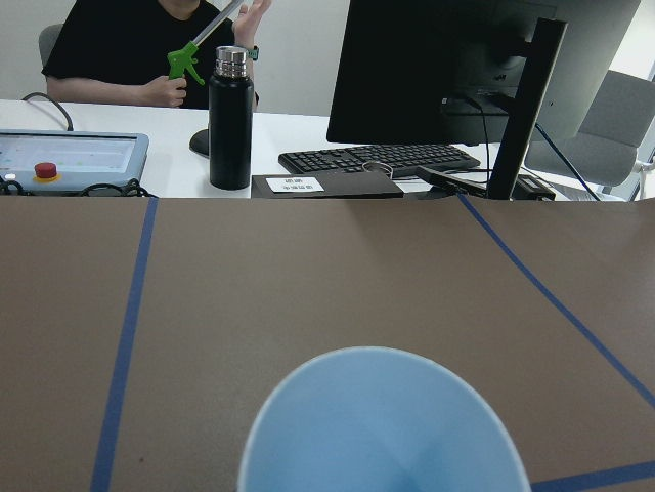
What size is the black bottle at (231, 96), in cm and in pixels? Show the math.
True span ≈ 22.7 cm
Endpoints: (231, 46), (231, 189)
Apparent span = 189 - 46 = 143 px
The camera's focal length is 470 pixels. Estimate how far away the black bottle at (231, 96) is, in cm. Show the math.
Depth = focal length · true span / apparent span = 470 · 22.7 / 143 = 74.6 cm
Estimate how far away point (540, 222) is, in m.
0.625
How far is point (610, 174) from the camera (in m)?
1.856
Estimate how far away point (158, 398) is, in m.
0.317
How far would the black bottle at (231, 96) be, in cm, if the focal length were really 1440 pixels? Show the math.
Depth = focal length · true span / apparent span = 1440 · 22.7 / 143 = 228.6 cm
